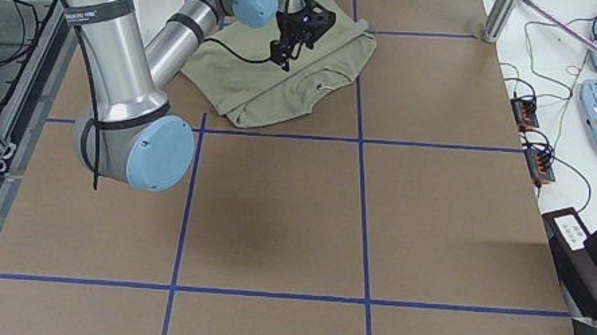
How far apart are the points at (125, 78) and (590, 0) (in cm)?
170.4
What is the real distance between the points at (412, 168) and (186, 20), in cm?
62.7
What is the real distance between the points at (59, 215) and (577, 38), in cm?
159.6
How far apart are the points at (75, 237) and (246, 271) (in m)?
0.38
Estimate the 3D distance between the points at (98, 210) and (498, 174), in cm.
93.5
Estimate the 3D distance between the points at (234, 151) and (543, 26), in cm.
114.8
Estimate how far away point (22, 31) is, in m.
2.43
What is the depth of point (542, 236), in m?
1.09
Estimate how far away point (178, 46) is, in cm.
93.0
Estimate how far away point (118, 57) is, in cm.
68.1
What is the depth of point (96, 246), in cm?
107.0
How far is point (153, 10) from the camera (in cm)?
139.2
